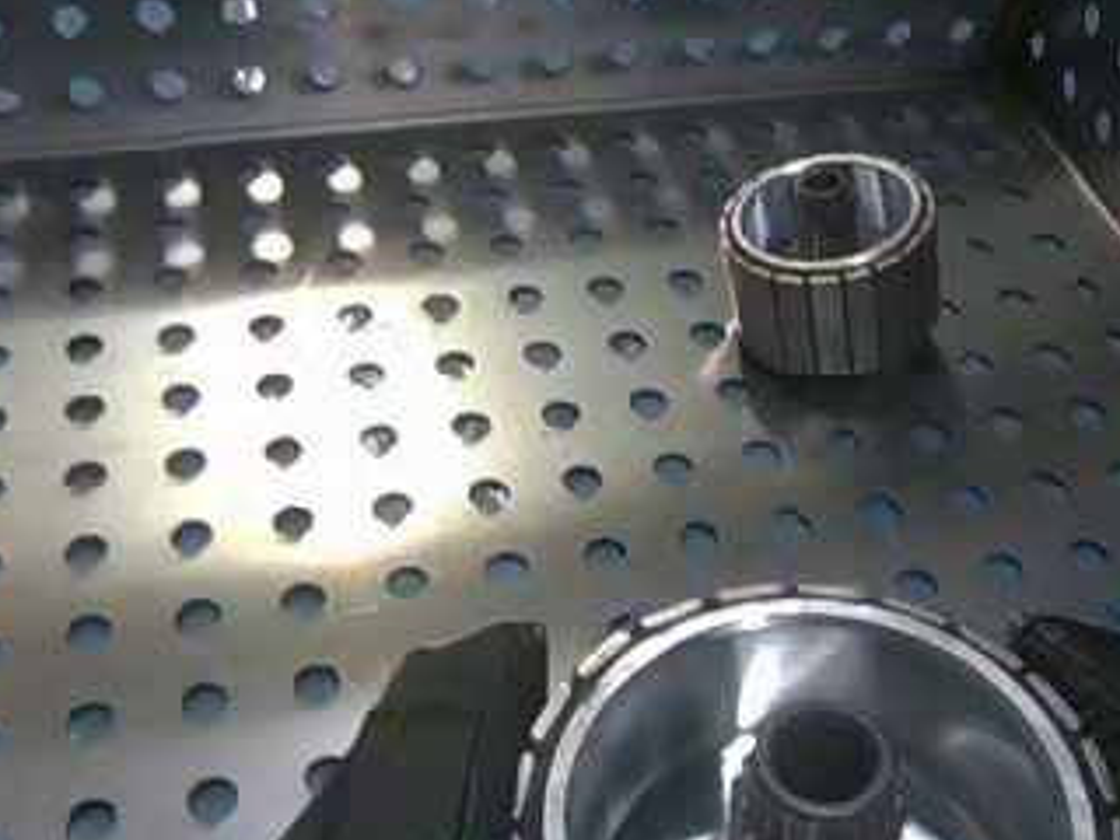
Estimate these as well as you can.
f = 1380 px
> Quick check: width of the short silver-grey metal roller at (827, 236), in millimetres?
32 mm
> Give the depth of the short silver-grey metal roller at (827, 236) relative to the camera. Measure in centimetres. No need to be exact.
23 cm
